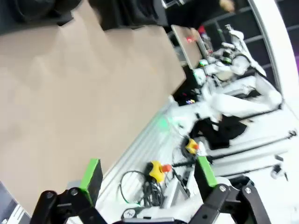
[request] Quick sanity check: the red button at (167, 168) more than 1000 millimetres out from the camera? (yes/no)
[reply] No.
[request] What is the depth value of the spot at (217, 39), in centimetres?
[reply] 423.4
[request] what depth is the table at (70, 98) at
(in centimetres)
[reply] 36.4
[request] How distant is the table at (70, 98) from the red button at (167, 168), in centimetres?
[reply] 52.0
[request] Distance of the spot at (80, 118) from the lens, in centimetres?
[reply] 37.3
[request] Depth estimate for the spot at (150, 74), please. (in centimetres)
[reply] 73.7
